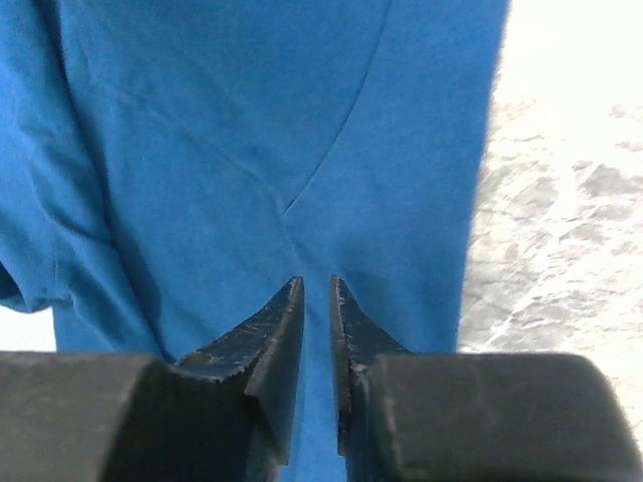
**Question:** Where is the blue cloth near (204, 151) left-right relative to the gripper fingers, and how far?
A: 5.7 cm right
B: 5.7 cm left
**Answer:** B

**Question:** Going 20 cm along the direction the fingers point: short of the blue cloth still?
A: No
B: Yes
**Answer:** A

